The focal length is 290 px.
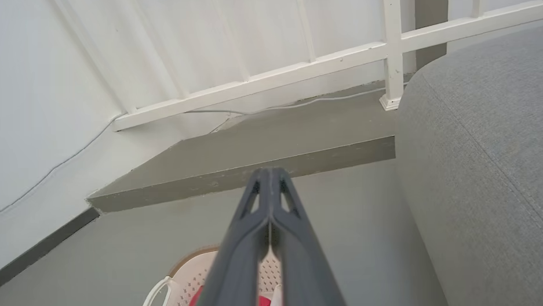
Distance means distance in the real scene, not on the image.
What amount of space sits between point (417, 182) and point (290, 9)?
2.425ft

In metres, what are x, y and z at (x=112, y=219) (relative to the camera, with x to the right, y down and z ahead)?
(-0.532, 0.224, 0.926)

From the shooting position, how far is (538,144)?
0.249 metres

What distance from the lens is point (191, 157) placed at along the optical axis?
3.129 feet

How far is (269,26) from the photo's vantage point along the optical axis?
96.6cm

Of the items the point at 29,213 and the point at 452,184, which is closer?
the point at 452,184

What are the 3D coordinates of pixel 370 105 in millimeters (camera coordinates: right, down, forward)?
(298, -141, 870)

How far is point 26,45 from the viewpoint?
0.720 metres

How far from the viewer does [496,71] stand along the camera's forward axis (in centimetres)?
34.0

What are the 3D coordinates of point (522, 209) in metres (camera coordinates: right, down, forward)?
(0.202, 0.045, 0.230)

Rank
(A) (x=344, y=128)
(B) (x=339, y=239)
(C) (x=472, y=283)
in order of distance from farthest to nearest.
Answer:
(A) (x=344, y=128), (B) (x=339, y=239), (C) (x=472, y=283)

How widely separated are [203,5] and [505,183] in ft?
3.114

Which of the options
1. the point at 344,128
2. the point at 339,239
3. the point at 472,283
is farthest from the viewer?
the point at 344,128

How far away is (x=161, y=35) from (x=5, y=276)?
89.7 centimetres

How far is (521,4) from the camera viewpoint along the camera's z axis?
0.677 meters

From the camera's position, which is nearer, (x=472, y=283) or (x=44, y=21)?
(x=472, y=283)

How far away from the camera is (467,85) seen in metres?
0.352

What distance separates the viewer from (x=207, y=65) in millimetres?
1038

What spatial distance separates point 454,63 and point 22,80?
3.283ft

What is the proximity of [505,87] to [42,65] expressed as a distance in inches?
40.00

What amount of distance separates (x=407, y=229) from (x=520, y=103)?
1.202 ft

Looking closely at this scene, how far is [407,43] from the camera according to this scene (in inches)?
28.71

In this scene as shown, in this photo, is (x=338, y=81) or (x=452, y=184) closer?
(x=452, y=184)
